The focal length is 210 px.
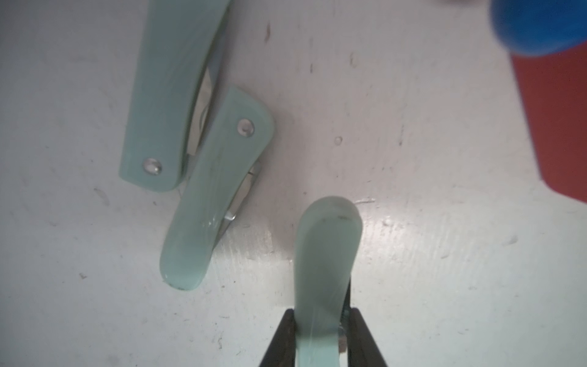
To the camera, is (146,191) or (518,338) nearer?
(146,191)

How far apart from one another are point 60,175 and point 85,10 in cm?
6.2

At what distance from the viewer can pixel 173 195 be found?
0.312 ft

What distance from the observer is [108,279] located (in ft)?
0.356

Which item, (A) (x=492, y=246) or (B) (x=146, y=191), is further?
(A) (x=492, y=246)

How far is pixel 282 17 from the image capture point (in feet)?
0.245

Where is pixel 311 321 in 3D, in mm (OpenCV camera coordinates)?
(3, 48, 81)

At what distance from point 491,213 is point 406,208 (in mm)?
49

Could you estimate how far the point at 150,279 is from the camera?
110 millimetres

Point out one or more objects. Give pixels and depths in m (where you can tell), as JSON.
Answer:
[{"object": "white table", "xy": [413, 254], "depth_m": 0.117}, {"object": "pale mint fruit knife", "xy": [327, 247]}, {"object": "blurred blue ball knob", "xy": [537, 25]}]

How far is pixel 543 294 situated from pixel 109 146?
0.260 m

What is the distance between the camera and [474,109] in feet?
0.297

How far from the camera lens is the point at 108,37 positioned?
0.241ft

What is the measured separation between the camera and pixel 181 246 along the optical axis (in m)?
0.094

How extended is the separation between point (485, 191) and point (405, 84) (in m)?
0.068

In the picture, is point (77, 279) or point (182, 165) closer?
point (182, 165)

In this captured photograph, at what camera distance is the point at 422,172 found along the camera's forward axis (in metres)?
0.100

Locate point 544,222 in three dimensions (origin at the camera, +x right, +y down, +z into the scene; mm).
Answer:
(134, 16, 115)
